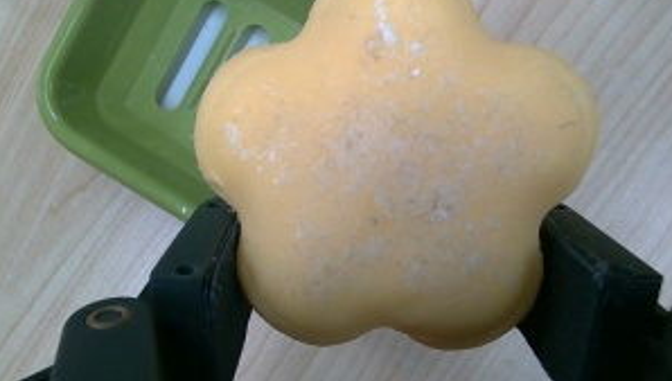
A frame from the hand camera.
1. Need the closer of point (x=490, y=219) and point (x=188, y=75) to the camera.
point (x=490, y=219)
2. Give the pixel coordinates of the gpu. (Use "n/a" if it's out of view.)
n/a
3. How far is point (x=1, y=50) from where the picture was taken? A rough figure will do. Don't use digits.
nineteen centimetres
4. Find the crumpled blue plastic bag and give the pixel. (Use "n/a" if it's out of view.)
n/a
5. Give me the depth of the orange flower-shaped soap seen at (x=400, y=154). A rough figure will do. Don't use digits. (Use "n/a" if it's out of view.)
six centimetres
